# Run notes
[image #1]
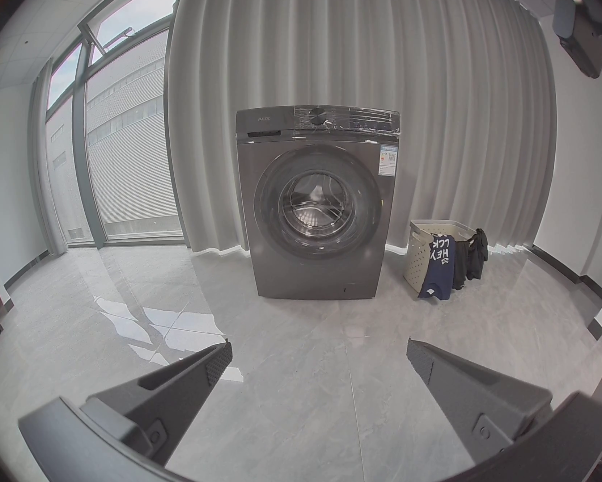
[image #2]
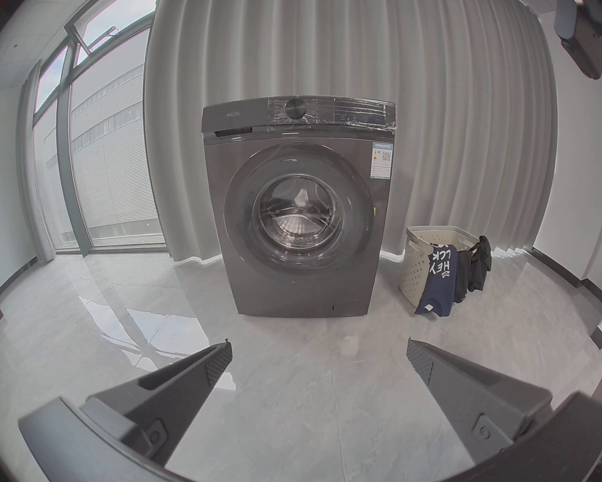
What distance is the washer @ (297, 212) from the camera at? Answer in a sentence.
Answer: The depth is 24.4 inches.
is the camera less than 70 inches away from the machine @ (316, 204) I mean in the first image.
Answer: yes
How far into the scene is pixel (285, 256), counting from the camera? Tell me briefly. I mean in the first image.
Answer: Somewhere near 32.3 inches.
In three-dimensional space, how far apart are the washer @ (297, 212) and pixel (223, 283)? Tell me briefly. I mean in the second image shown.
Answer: Estimated: 28.8 inches.
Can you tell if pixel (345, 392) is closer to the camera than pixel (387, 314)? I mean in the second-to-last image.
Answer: yes
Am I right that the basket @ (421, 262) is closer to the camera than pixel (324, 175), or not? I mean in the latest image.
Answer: no
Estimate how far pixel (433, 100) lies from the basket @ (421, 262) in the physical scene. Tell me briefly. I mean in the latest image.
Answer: Straight line: 39.7 inches.
